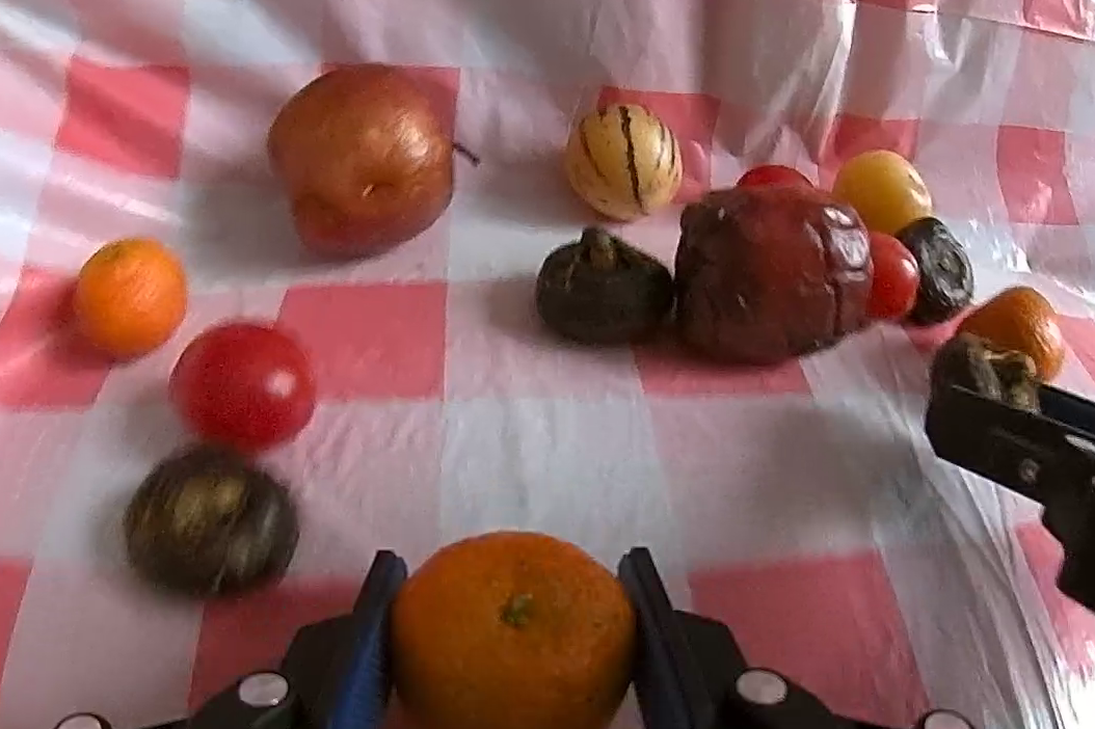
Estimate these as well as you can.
After rotating the image 180 degrees, is the red tomato @ column 244, row 386 on the right or left of the small orange fruit @ column 509, row 629? Right
If a loop walks image rows from top to bottom, which of the red tomato @ column 244, row 386 or the small orange fruit @ column 509, row 629 does it hit first? The red tomato
For the dark fruit @ column 602, row 292 to have a smaller x coordinate than the red tomato @ column 244, row 386, which way must the x-axis increase across the image: left or right? Left
If a background remover erased everything farther away than the nearer of the small orange fruit @ column 509, row 629 and the red tomato @ column 244, row 386, would the small orange fruit @ column 509, row 629 be erased? No
Zoomed in at the top of this image and scrolling down, which of the small orange fruit @ column 509, row 629 or the red tomato @ column 244, row 386 comes into view first? The red tomato
